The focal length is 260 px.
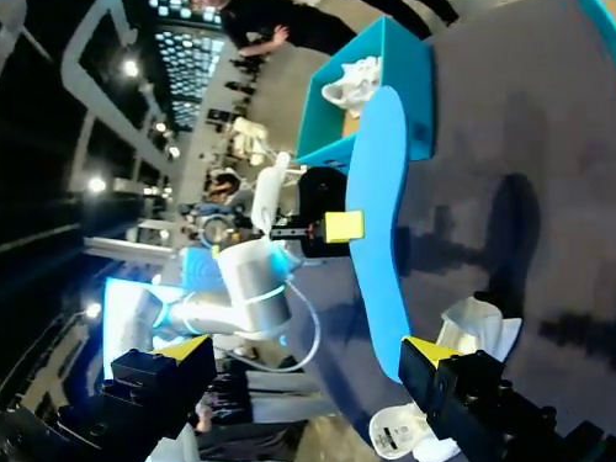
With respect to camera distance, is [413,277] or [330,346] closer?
[413,277]

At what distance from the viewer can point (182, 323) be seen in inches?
20.66

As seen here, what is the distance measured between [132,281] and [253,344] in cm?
286.9

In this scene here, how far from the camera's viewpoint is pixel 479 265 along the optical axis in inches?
12.97

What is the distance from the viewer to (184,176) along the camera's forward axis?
6.125 meters

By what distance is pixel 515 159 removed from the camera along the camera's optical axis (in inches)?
11.19

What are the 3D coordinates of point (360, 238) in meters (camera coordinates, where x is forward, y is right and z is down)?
(0.210, 0.043, 0.006)

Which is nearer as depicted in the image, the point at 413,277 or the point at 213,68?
the point at 413,277

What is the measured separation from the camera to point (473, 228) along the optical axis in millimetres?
350

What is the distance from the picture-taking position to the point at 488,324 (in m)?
0.231

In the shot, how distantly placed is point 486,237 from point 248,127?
9.117 ft

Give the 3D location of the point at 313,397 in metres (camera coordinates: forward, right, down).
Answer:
(1.681, 0.042, 1.261)

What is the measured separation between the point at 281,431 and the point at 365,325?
257.7cm

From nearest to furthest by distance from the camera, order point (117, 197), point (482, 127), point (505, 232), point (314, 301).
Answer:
1. point (505, 232)
2. point (482, 127)
3. point (314, 301)
4. point (117, 197)

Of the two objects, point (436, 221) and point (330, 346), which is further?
point (330, 346)

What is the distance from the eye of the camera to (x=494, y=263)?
1.001 feet

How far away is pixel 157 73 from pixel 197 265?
6.099 meters

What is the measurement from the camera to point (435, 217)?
1.398 ft

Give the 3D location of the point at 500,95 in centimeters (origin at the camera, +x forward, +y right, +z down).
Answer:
(29.9, 32.0, -23.3)

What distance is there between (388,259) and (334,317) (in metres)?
0.546

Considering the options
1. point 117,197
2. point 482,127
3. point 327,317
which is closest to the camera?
point 482,127

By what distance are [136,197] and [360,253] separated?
24.287 feet

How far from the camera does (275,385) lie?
1633 mm
